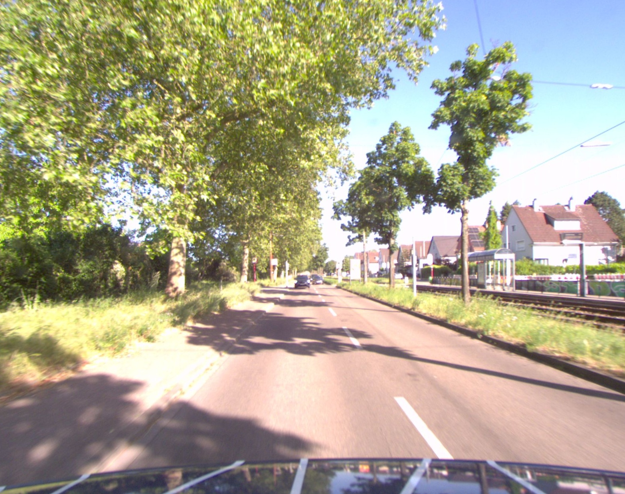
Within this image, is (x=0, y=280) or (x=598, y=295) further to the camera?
(x=598, y=295)

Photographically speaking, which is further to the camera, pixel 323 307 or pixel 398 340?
pixel 323 307

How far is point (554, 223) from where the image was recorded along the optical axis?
169 feet

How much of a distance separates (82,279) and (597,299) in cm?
2494

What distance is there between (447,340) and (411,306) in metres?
6.05

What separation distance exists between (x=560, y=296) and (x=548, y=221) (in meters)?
36.8

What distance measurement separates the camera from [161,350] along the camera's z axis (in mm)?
7583

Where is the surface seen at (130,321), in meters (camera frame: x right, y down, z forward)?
(-4.40, 1.80, 8.58)

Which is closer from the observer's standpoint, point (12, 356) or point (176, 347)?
point (12, 356)

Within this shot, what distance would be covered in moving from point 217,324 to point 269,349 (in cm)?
402

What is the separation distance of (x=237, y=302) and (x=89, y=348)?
11491 mm

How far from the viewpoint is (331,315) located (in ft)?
48.8

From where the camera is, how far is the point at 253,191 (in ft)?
43.8

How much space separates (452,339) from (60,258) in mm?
16819

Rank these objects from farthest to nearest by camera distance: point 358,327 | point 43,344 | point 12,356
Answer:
point 358,327 > point 43,344 > point 12,356

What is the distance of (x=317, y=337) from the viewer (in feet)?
31.4

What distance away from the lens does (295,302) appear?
72.0 feet

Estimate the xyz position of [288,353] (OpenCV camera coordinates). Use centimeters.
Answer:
(-52, 229, 764)

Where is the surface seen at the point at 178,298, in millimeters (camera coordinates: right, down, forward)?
(-4935, 1899, 13151)

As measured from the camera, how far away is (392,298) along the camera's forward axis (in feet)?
63.6

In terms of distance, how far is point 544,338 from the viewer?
7.90 m

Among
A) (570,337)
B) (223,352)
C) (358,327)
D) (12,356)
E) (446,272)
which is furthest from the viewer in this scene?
(446,272)

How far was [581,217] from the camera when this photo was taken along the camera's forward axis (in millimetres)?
52349
